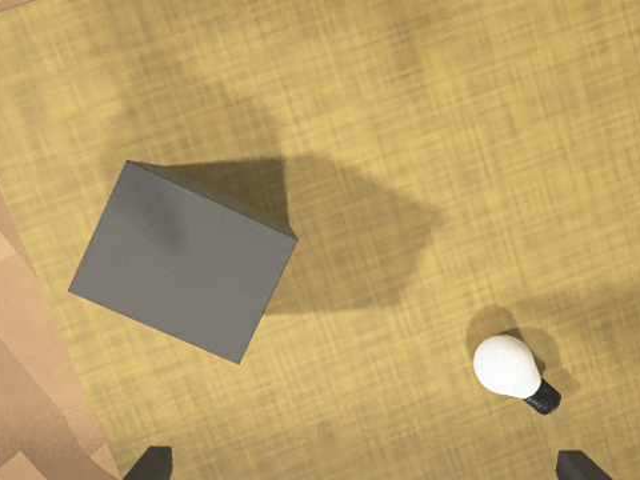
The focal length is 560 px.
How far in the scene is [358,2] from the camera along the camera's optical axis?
0.252m

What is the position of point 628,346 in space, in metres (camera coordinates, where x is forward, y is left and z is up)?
(0.282, -0.154, -0.053)

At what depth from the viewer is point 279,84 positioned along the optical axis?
0.253m

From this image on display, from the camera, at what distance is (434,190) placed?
26.4 cm

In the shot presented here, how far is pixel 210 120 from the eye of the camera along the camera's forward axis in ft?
0.824

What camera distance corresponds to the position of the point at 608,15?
10.40 inches

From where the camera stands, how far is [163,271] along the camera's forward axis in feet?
0.613

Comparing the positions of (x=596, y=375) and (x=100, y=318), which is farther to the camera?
(x=596, y=375)

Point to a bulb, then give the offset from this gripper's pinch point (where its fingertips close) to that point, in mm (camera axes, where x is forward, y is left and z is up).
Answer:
[514, 372], offset (119, -75, -8)

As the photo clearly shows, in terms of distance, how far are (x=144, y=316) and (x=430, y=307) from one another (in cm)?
13.9

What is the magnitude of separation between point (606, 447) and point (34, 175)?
0.304 m

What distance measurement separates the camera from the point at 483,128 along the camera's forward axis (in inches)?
10.38

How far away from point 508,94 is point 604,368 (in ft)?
0.472

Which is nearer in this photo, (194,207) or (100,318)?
(194,207)

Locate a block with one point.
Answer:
(184,259)

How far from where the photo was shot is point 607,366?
0.926 ft

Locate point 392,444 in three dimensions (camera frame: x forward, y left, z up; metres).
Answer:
(0.275, -0.035, -0.100)

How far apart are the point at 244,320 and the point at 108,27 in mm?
146
